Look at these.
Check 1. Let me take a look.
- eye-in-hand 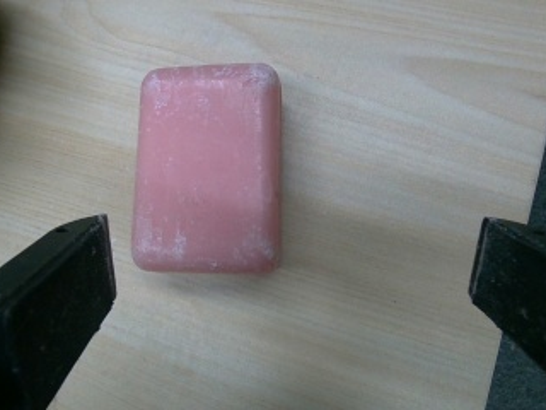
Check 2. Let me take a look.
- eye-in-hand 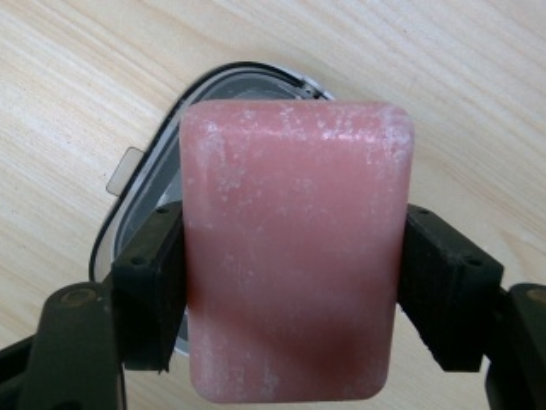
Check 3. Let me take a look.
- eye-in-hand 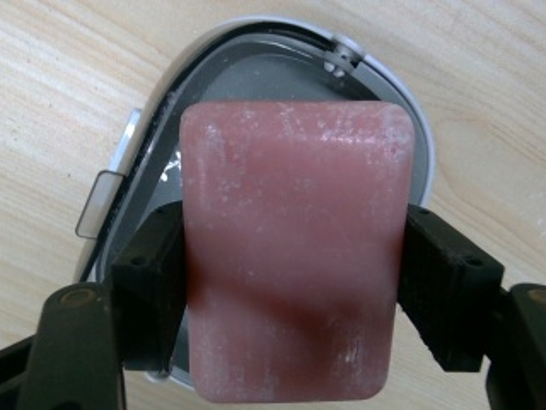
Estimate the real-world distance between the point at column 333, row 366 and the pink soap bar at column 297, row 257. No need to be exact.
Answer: about 29 millimeters
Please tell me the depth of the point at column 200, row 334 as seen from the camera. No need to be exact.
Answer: about 88 millimeters
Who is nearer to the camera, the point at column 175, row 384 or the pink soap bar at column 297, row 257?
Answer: the pink soap bar at column 297, row 257
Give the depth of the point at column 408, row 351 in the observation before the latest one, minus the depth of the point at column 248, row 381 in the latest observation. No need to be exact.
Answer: 130 millimeters
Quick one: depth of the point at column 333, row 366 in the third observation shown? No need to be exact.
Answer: about 89 millimeters
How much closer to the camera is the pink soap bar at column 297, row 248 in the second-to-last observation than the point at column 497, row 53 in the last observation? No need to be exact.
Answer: 64 millimeters
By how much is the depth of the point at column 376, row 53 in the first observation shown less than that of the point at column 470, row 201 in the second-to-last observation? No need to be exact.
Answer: 41 millimeters
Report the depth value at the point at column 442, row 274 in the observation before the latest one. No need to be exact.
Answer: about 75 millimeters
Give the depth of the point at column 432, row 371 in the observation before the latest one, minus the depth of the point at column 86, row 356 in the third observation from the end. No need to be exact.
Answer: 67 millimeters
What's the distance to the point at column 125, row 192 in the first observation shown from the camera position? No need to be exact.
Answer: about 163 millimeters
